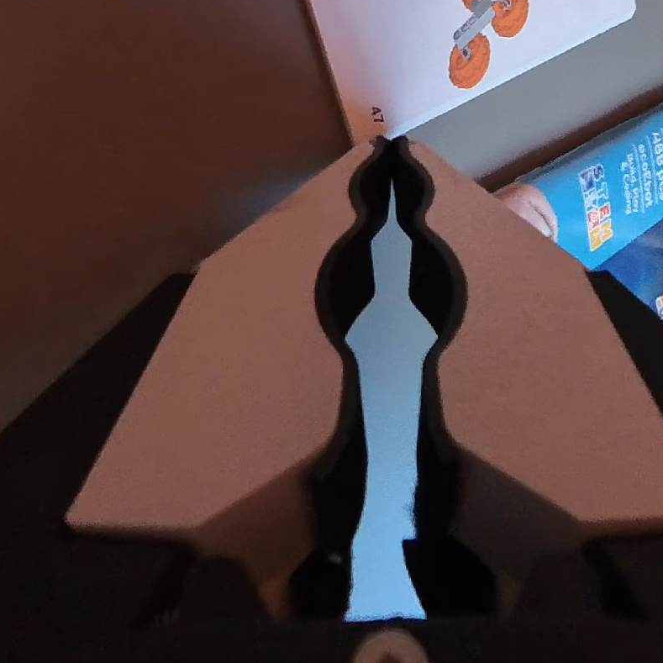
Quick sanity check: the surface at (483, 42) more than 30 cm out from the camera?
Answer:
no
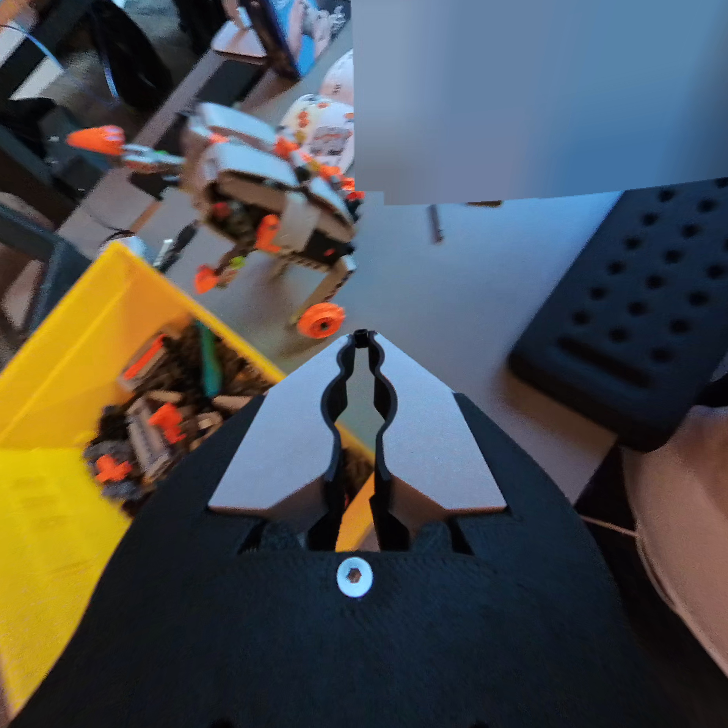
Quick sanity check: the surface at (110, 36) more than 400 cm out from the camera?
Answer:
no
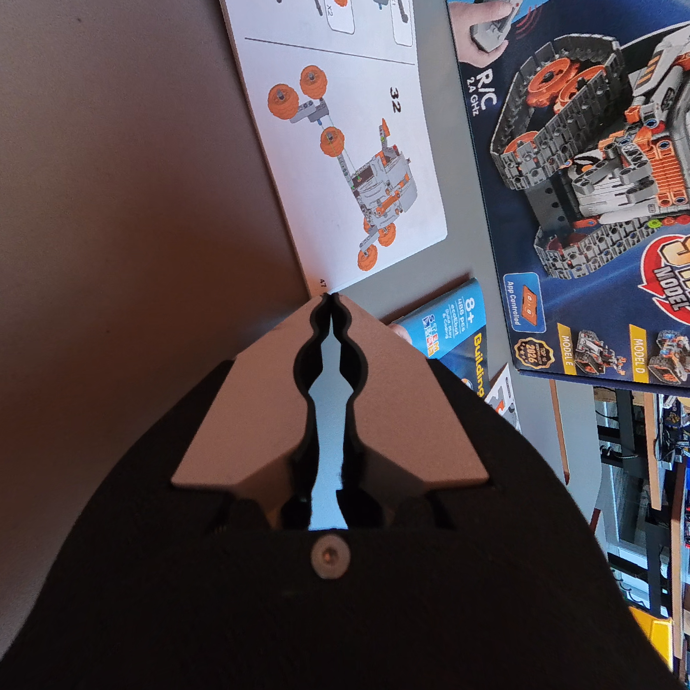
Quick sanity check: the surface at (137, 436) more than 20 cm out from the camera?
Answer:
no
